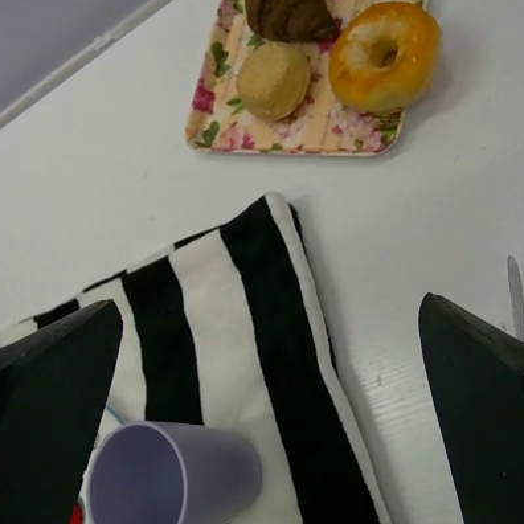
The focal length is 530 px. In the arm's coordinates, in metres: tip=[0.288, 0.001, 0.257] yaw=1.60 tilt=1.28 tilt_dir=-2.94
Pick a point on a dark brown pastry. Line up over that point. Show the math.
Dark brown pastry: pixel (287, 4)
Going straight down, the gripper lands at: (453, 380)
Gap right in the picture ≈ -0.089 m
Gap up in the picture ≈ 0.310 m
Picture right, in the arm's axes = (cos(yaw), sin(yaw)) = (cos(1.60), sin(1.60)) = (-0.029, 1.000)
Picture up, in the arm's axes = (-sin(yaw), cos(yaw)) = (-1.000, -0.029)
Move = gap right * picture right + gap up * picture up = -0.089 * (-0.029, 1.000) + 0.310 * (-1.000, -0.029) = (-0.307, -0.098) m
Target = tip + move = (0.288, 0.001) + (-0.307, -0.098) = (-0.019, -0.097) m
Length of the move = sqrt((-0.307)^2 + (-0.098)^2) = 0.322 m
Lined up already (within 0.02 m)? 0.322 >= 0.02, so no
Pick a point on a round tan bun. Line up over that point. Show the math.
Round tan bun: pixel (273, 81)
Going straight down, the gripper lands at: (453, 380)
Gap right in the picture ≈ -0.105 m
Gap up in the picture ≈ 0.238 m
Picture right, in the arm's axes = (cos(yaw), sin(yaw)) = (cos(1.60), sin(1.60)) = (-0.029, 1.000)
Picture up, in the arm's axes = (-sin(yaw), cos(yaw)) = (-1.000, -0.029)
Move = gap right * picture right + gap up * picture up = -0.105 * (-0.029, 1.000) + 0.238 * (-1.000, -0.029) = (-0.235, -0.112) m
Target = tip + move = (0.288, 0.001) + (-0.235, -0.112) = (0.053, -0.111) m
Length of the move = sqrt((-0.235)^2 + (-0.112)^2) = 0.260 m
Lined up already (within 0.02 m)? 0.260 >= 0.02, so no
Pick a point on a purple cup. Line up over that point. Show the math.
Purple cup: pixel (172, 492)
Going straight down, the gripper lands at: (453, 380)
Gap right in the picture ≈ -0.190 m
Gap up in the picture ≈ -0.069 m
Picture right, in the arm's axes = (cos(yaw), sin(yaw)) = (cos(1.60), sin(1.60)) = (-0.029, 1.000)
Picture up, in the arm's axes = (-sin(yaw), cos(yaw)) = (-1.000, -0.029)
Move = gap right * picture right + gap up * picture up = -0.190 * (-0.029, 1.000) + (-0.069) * (-1.000, -0.029) = (0.075, -0.188) m
Target = tip + move = (0.288, 0.001) + (0.075, -0.188) = (0.363, -0.187) m
Length of the move = sqrt(0.075^2 + (-0.188)^2) = 0.202 m
Lined up already (within 0.02 m)? 0.202 >= 0.02, so no
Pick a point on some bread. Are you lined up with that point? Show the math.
Bread: pixel (387, 54)
Going straight down, the gripper lands at: (453, 380)
Gap right in the picture ≈ -0.011 m
Gap up in the picture ≈ 0.231 m
Picture right, in the arm's axes = (cos(yaw), sin(yaw)) = (cos(1.60), sin(1.60)) = (-0.029, 1.000)
Picture up, in the arm's axes = (-sin(yaw), cos(yaw)) = (-1.000, -0.029)
Move = gap right * picture right + gap up * picture up = -0.011 * (-0.029, 1.000) + 0.231 * (-1.000, -0.029) = (-0.231, -0.018) m
Target = tip + move = (0.288, 0.001) + (-0.231, -0.018) = (0.057, -0.017) m
Length of the move = sqrt((-0.231)^2 + (-0.018)^2) = 0.232 m
Lined up (within 0.02 m)? 0.232 >= 0.02, so no
